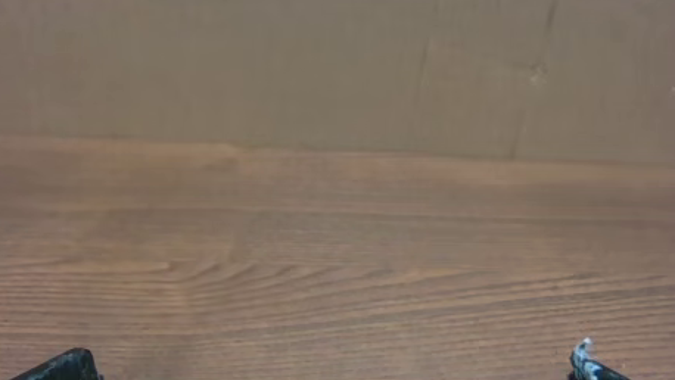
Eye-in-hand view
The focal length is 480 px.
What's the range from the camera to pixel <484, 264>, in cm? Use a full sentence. Looking through the camera, pixel <484, 264> is about 42.8 cm away.
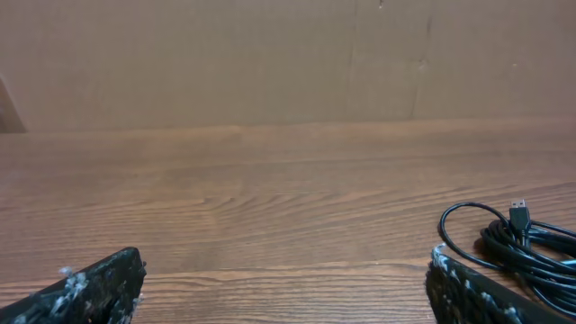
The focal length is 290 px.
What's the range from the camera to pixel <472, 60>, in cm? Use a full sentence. Looking through the camera, pixel <472, 60> is about 58.4 cm away.
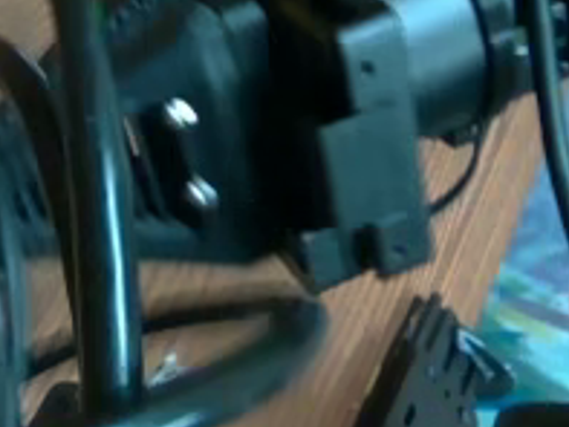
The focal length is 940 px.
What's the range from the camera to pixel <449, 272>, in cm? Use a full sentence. Looking through the camera, pixel <449, 272> is about 69.9 cm away.
